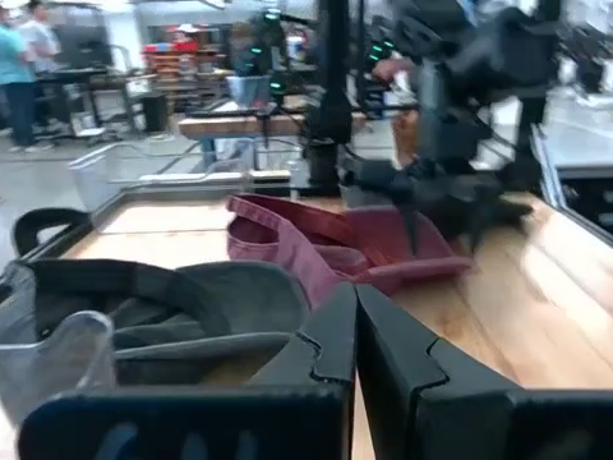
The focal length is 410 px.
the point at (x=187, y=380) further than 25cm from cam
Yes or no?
Yes.
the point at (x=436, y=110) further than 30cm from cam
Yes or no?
Yes.
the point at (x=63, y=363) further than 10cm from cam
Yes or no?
Yes.
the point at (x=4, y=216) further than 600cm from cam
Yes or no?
No.
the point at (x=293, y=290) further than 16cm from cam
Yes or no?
Yes.
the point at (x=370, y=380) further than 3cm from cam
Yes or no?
Yes.
